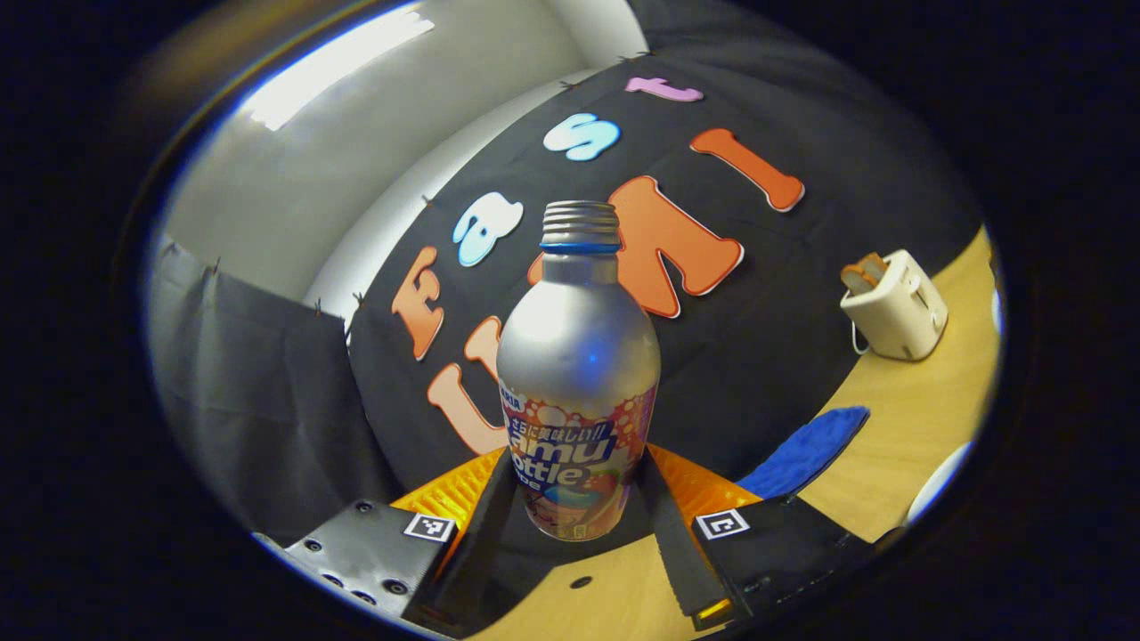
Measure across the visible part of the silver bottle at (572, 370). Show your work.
Physical size ≈ 5.4 cm
Opposite edges: (498, 370), (659, 370)
Apparent size = 659 - 498 = 161 px
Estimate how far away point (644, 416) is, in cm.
9.6
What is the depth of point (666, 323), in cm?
47.6
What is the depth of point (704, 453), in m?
0.422
